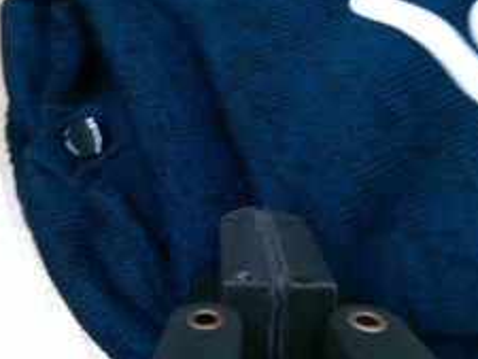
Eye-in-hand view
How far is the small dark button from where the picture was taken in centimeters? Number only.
14.1
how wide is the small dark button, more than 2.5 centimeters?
Nope
